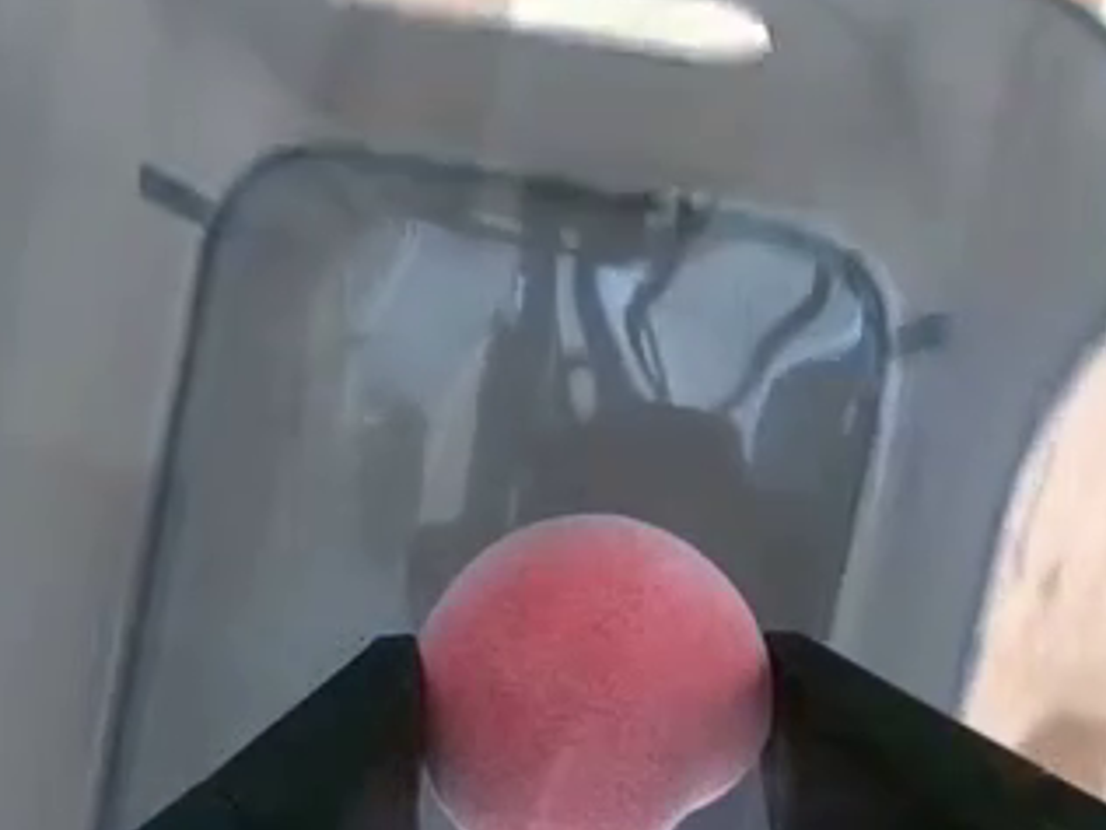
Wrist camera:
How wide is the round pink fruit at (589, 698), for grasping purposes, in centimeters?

Just about 3.4 centimeters.

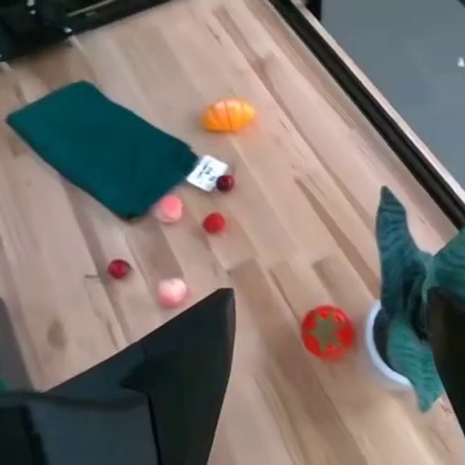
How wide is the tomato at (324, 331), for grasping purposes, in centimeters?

Just about 5.5 centimeters.

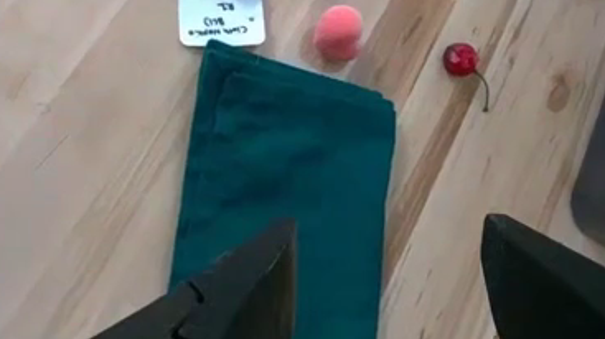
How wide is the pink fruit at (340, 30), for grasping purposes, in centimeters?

Just about 2.9 centimeters.

